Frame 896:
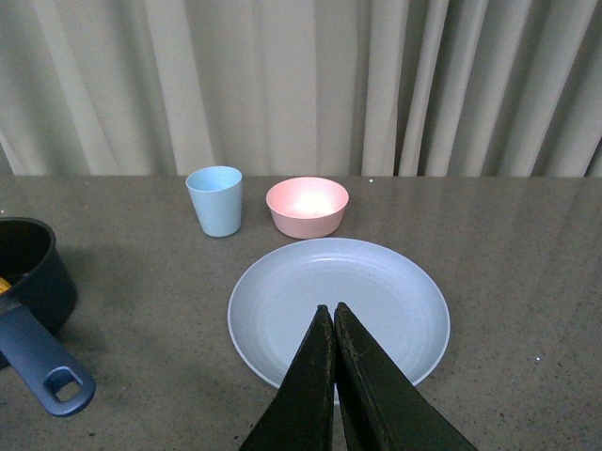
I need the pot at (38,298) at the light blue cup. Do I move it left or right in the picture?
right
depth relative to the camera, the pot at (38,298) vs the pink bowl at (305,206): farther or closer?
closer
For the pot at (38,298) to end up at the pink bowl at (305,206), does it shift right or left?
right
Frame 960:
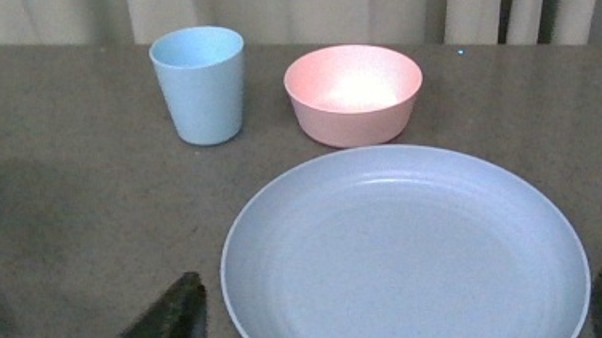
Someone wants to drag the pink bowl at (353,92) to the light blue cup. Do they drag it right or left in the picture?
left
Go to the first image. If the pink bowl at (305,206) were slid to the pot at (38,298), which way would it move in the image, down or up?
down
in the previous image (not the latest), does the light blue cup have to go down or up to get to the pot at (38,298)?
down
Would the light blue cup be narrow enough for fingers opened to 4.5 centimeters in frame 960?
No.
